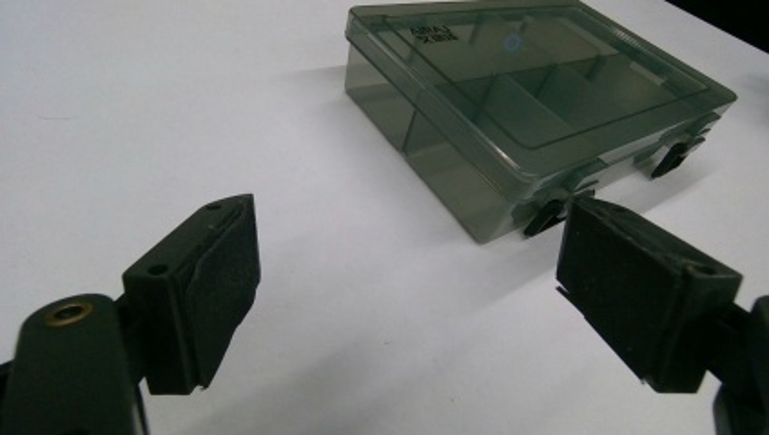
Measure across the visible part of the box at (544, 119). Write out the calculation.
Real size ≈ 20.0 cm
Opposite edges: (377, 125), (722, 113)
Size in the image = √((722 − 377)² + (125 − 113)²) = 345 px
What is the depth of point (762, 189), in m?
0.261
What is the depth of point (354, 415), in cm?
11.7
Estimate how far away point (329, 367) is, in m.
0.125
